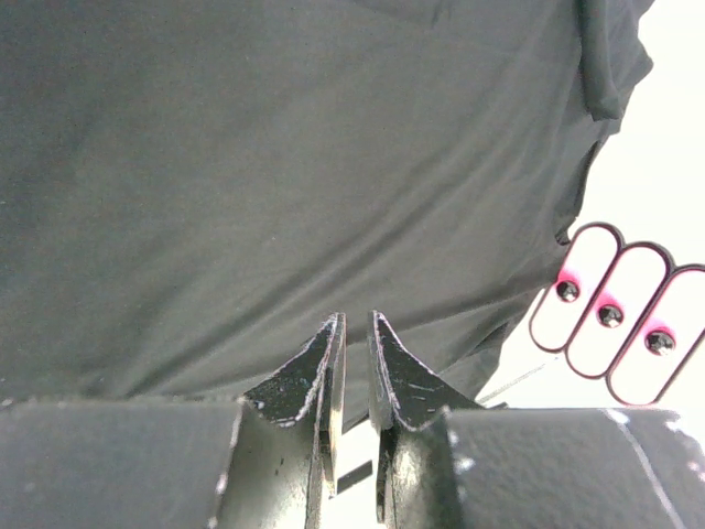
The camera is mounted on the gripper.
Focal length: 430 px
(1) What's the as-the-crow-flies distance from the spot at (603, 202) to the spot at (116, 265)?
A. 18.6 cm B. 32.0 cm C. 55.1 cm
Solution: C. 55.1 cm
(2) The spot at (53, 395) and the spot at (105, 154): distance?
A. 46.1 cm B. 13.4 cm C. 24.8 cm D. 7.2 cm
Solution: B. 13.4 cm
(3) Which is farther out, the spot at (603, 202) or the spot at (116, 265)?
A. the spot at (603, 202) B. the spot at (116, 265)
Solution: A. the spot at (603, 202)
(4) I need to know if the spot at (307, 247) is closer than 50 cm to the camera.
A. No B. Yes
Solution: B. Yes
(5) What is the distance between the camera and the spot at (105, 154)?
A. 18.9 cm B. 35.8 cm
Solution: A. 18.9 cm
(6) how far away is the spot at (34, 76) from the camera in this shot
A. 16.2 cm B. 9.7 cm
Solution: A. 16.2 cm
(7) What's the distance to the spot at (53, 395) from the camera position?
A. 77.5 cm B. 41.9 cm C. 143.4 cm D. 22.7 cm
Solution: D. 22.7 cm
